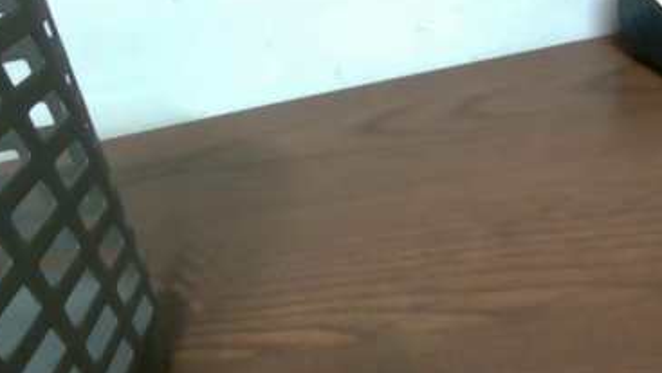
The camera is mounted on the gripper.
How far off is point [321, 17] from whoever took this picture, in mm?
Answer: 578 millimeters
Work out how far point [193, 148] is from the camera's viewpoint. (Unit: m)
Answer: 0.580 meters
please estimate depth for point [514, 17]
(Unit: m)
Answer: 0.566 meters
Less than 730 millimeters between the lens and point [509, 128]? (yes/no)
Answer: yes
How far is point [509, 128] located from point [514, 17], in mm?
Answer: 158 millimeters
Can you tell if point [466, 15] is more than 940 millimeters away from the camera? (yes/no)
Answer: no
